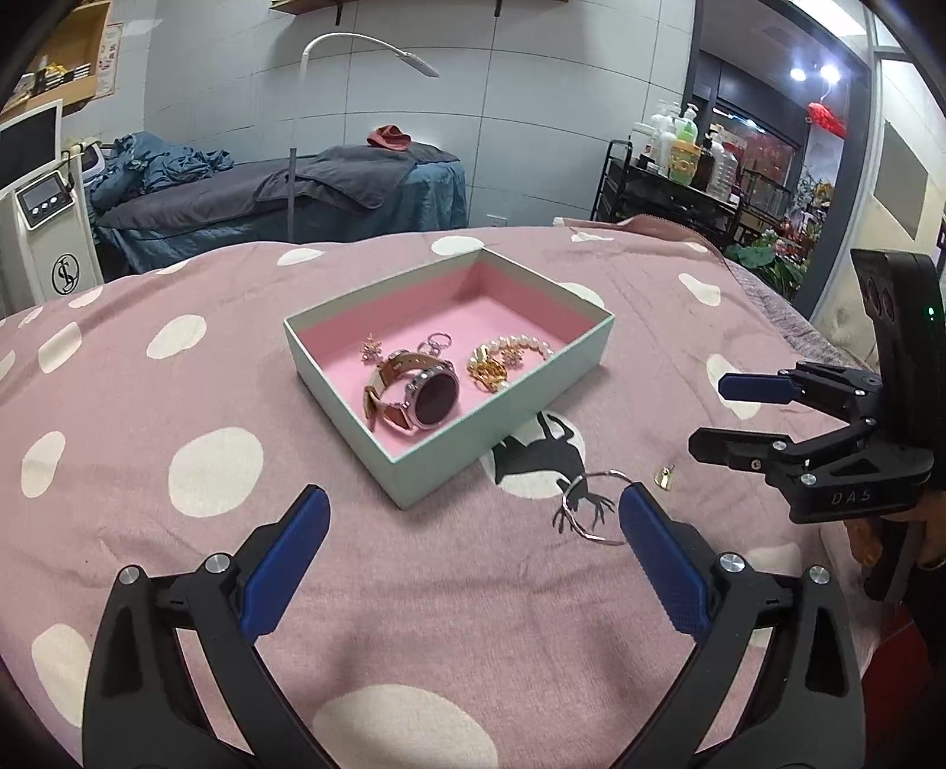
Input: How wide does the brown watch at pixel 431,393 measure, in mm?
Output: roughly 62 millimeters
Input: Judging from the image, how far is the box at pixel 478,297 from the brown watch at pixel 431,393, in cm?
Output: Just about 16.6 centimeters.
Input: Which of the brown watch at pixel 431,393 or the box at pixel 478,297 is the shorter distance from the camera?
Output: Going with the brown watch.
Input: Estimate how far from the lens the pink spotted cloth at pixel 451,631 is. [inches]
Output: It's 5.3 inches away.
